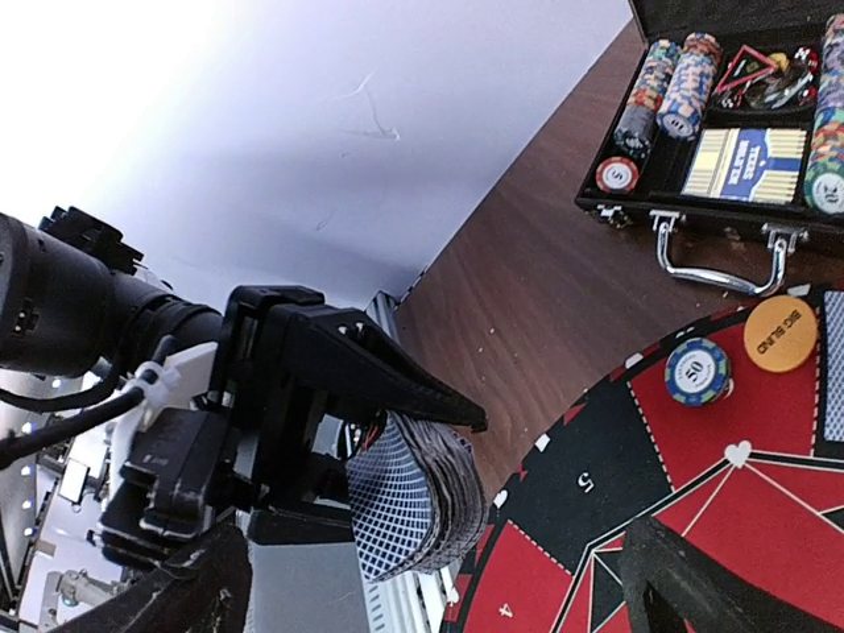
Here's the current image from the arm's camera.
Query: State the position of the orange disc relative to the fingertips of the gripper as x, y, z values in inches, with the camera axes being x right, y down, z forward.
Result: 8.1, -1.8, 4.6
